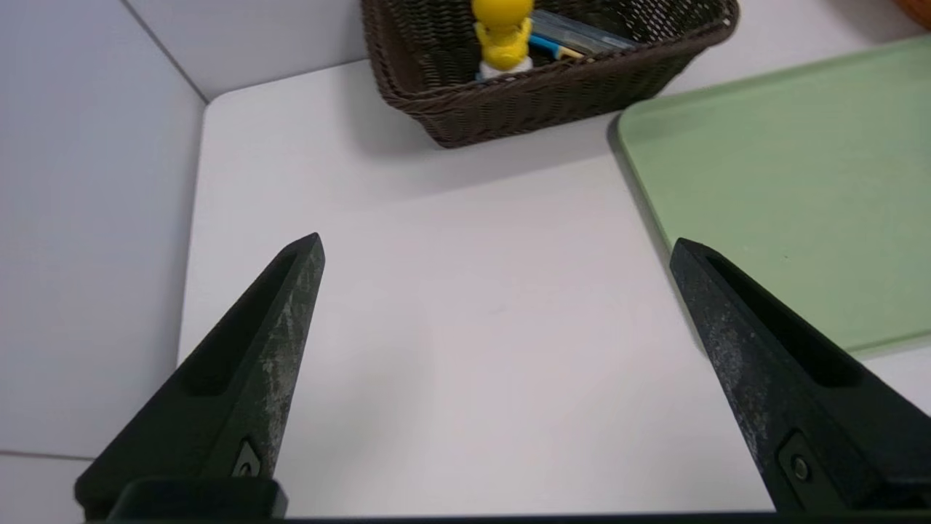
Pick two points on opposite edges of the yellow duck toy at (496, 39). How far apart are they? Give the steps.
Actual span ≈ 4.7 cm
Endpoints: (478, 39), (529, 39)
Apparent span = 529 - 478 = 51 px
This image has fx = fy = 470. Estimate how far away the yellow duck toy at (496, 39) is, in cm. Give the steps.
Depth = focal length * actual span / apparent span = 470 * 4.7 / 51 = 43.3 cm
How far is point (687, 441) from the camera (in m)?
0.322
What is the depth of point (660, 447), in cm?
32.2
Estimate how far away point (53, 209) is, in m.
0.328
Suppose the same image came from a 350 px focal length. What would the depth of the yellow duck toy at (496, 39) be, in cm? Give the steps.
Depth = focal length * actual span / apparent span = 350 * 4.7 / 51 = 32.3 cm
